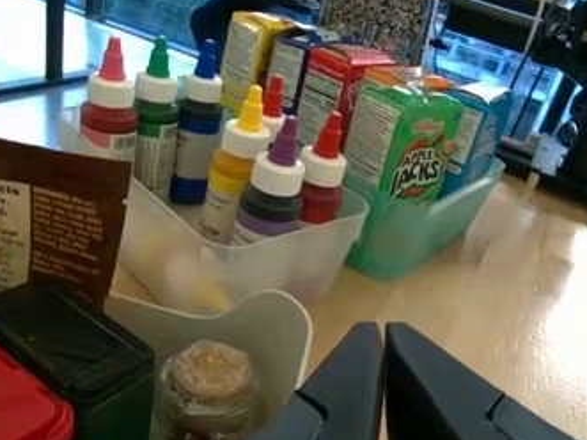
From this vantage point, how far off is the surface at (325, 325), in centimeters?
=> 35.5
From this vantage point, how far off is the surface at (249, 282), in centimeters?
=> 31.1
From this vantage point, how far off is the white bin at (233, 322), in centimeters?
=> 23.4
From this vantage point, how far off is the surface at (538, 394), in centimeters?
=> 33.9
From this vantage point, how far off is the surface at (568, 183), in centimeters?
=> 66.9
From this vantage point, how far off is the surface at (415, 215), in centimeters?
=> 38.9
